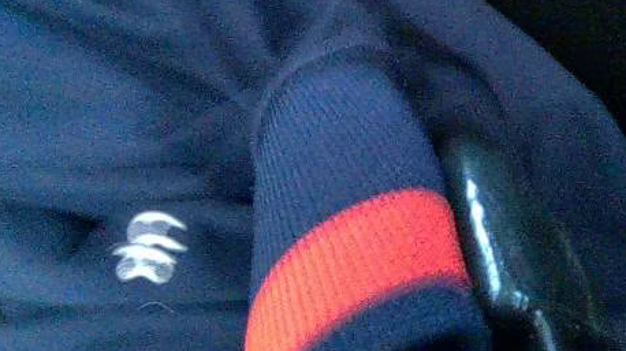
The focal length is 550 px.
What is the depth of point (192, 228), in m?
0.096
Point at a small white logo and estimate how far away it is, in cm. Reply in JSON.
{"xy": [153, 267], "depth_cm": 9.3}
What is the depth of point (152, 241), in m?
0.095
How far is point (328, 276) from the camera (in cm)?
5.5
